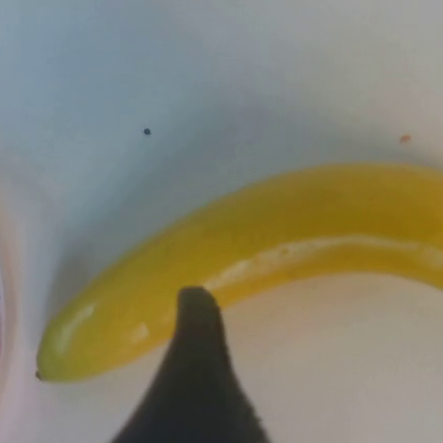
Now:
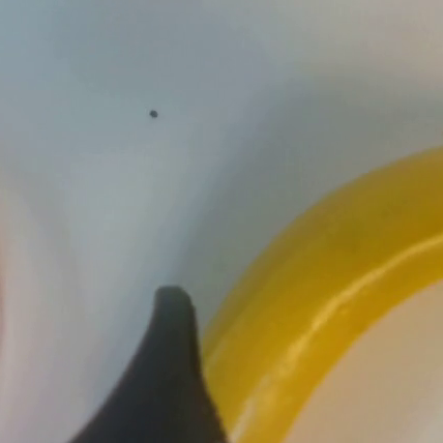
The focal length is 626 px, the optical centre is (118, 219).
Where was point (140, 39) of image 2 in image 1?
[135, 68]
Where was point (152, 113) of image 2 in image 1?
[146, 131]
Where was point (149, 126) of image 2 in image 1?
[142, 143]
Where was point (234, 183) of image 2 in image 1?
[218, 190]
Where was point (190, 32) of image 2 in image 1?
[179, 61]
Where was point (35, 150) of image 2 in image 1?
[44, 167]
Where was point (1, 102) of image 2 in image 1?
[14, 126]
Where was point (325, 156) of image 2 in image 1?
[297, 164]
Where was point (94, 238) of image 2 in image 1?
[96, 243]
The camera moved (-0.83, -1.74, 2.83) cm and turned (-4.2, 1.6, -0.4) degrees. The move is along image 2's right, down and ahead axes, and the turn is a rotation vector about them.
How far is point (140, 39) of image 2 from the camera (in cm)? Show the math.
Same point in image 1: (135, 68)
Lens distortion: small
With the camera's turn undone = (135, 68) rotated by (4.2, -1.6, 0.4) degrees = (119, 19)
Disparity in x = 119 - 140 = -21 px
Pixels from centre = 119 - 118 = 1 px
Depth = (focal length × move right - pixels from centre × move ahead) / disparity = (626 × (-0.83) - 1 × 2.83) / (-21) = (-519.58 - 2.83) / (-21) = -522.41 / (-21) = 24.9 cm
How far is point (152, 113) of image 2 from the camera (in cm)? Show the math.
Same point in image 1: (146, 131)
Lens distortion: small
With the camera's turn undone = (146, 131) rotated by (4.2, -1.6, 0.4) degrees = (130, 84)
Disparity in y = 84 - 113 = -29 px
Pixels from centre = 84 - 219 = -135 px
Depth = (focal length × move down - pixels from centre × move ahead) / disparity = (626 × (-1.74) - (-135) × 2.83) / (-29) = (-1089.24 - (-382.05)) / (-29) = -707.19 / (-29) = 24.4 cm
